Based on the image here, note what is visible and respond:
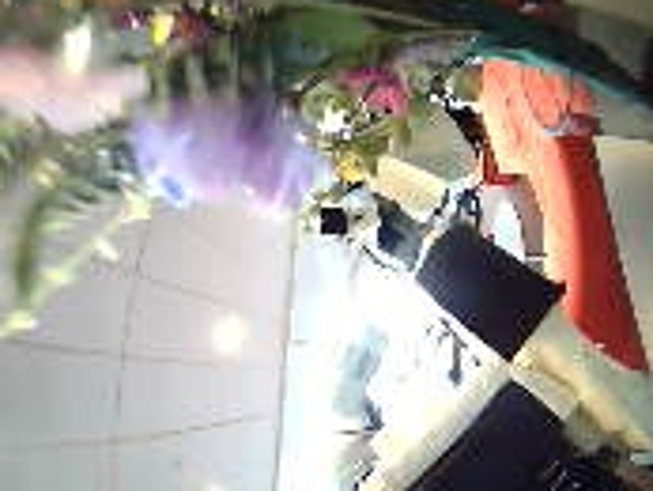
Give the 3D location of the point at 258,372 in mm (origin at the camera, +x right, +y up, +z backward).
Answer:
(-798, -1491, -3102)

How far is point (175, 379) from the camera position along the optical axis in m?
1.89

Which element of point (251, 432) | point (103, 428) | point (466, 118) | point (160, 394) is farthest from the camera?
point (251, 432)

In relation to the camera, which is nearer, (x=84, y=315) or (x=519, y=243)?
(x=84, y=315)

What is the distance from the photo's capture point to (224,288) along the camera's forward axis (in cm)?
273.5

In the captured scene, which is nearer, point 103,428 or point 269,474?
point 103,428

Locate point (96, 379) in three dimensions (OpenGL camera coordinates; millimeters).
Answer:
(-1398, -762, -1261)

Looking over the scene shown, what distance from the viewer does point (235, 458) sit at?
2377 millimetres

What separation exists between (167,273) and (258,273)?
146.1 cm

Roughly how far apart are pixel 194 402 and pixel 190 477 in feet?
2.28

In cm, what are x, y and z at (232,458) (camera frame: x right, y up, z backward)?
(-94.9, -218.0, -231.2)

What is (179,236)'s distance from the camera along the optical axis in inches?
87.77

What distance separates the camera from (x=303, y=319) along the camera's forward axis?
12.833 ft

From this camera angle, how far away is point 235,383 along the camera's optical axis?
104.46 inches

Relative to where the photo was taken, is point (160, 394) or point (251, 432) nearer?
point (160, 394)

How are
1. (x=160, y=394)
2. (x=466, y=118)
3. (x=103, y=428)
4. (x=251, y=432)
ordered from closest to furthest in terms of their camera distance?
(x=466, y=118)
(x=103, y=428)
(x=160, y=394)
(x=251, y=432)

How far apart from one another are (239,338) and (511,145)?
299.4 centimetres

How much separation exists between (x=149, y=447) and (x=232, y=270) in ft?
6.15

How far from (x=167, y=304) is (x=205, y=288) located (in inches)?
19.54

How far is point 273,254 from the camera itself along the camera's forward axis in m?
3.88

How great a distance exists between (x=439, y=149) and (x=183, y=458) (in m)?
2.66

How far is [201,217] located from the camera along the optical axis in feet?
8.37

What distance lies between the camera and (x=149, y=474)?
1.39m
